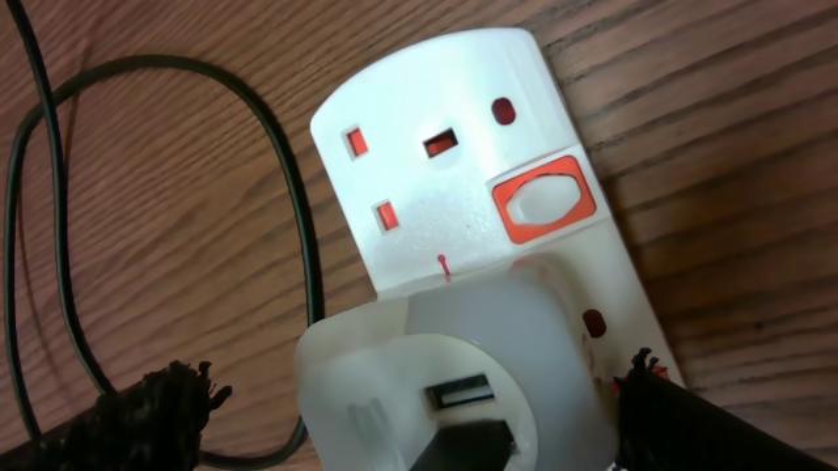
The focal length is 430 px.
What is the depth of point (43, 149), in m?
0.221
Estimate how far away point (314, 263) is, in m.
0.159
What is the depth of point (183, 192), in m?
0.184
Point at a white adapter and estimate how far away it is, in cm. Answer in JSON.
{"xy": [392, 366], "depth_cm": 8.3}
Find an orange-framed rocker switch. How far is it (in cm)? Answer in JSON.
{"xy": [542, 200], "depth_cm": 10.1}
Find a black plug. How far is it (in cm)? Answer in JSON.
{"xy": [474, 449], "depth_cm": 7.1}
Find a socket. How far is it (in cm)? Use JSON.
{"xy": [432, 196], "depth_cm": 11.0}
